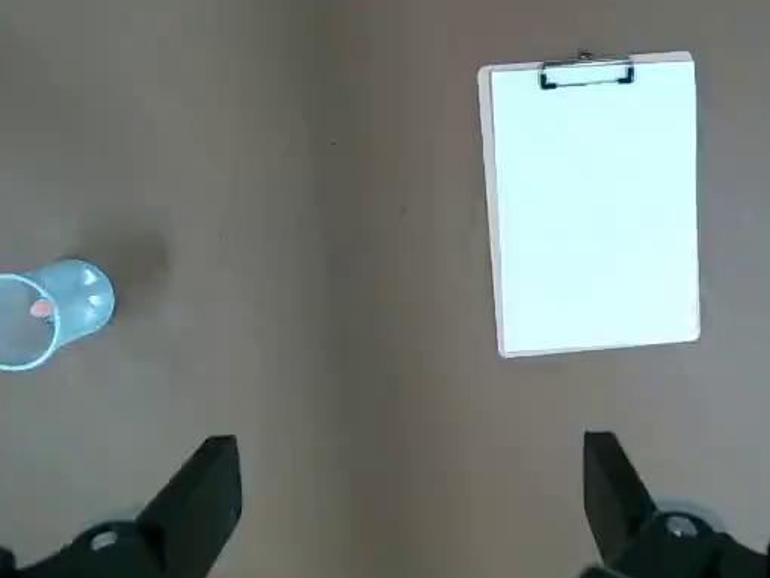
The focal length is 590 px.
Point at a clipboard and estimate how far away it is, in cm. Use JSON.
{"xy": [589, 135], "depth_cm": 60.7}
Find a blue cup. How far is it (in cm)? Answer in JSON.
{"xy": [21, 316], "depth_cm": 56.1}
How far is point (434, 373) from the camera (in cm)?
63.5
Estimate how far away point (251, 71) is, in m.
0.593
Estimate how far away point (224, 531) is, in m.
0.129
